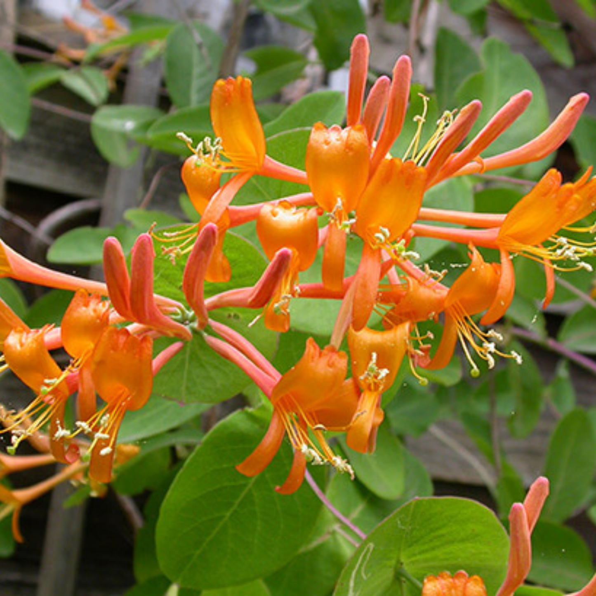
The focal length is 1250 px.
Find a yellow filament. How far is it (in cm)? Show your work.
Pixel: (433, 138)
Endpoints: (413, 161), (445, 111)
Size in the image = sqrt((445 - 413)^2 + (161 - 111)^2) = 59 px
Actual size: about 1.1 cm
Depth = focal length * actual size / size in the image = 1250 * 1.1 / 59 = 23.3 cm
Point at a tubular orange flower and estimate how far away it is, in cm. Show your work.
Pixel: (337, 187)
Endpoints: (333, 289), (339, 127)
Size in the image = sqrt((339 - 333)^2 + (289 - 127)^2) = 162 px
Actual size: about 2.6 cm
Depth = focal length * actual size / size in the image = 1250 * 2.6 / 162 = 20.1 cm
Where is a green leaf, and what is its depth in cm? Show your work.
Pixel: (232, 512)
Endpoints: (194, 587), (264, 428)
Size in the image = sqrt((264 - 194)^2 + (587 - 428)^2) = 174 px
Actual size: about 3.4 cm
Depth = focal length * actual size / size in the image = 1250 * 3.4 / 174 = 24.4 cm
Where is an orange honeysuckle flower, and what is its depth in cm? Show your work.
Pixel: (384, 226)
Endpoints: (354, 327), (403, 163)
Size in the image = sqrt((403 - 354)^2 + (327 - 163)^2) = 171 px
Actual size: about 2.7 cm
Depth = focal length * actual size / size in the image = 1250 * 2.7 / 171 = 19.7 cm
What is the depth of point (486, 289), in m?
0.207
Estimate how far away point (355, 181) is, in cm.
19.9
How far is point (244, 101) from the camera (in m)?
0.208
